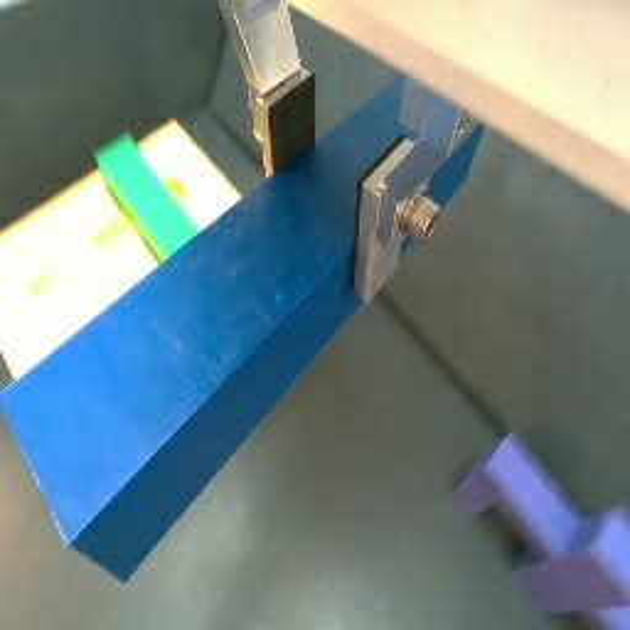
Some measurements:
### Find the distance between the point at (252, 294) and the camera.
0.111 m.

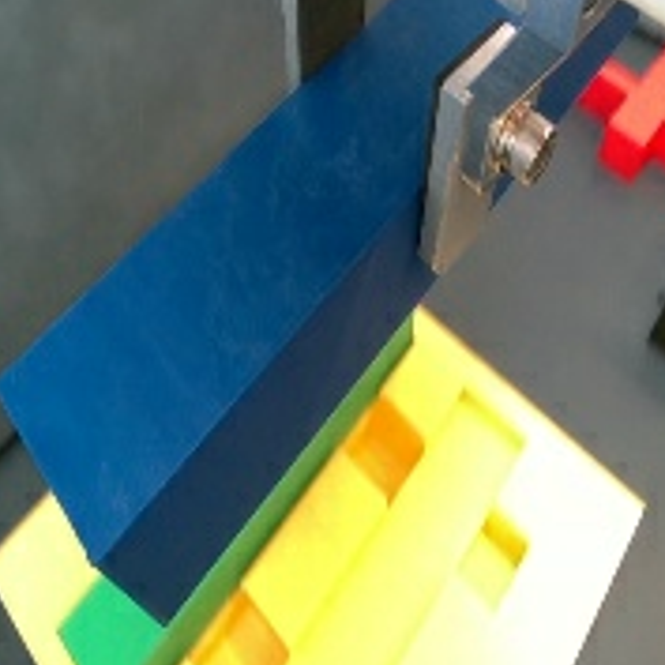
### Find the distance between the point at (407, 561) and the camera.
0.291 m.

